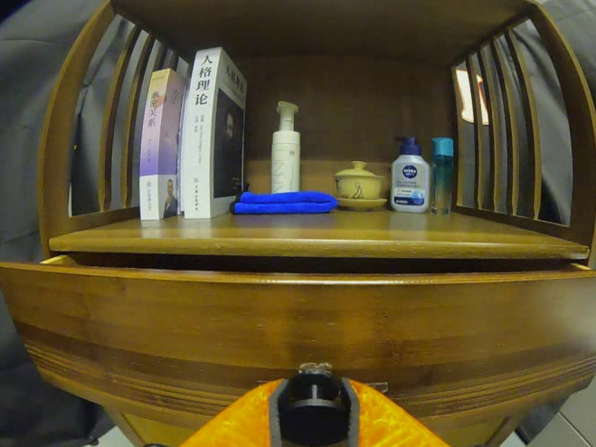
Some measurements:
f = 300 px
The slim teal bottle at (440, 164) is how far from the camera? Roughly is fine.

42 centimeters.

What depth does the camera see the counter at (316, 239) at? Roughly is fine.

20 centimeters.

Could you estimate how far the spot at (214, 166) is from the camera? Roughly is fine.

36 centimeters.

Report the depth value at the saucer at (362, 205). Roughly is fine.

43 centimeters.

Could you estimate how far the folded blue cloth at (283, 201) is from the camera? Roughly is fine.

39 centimeters.

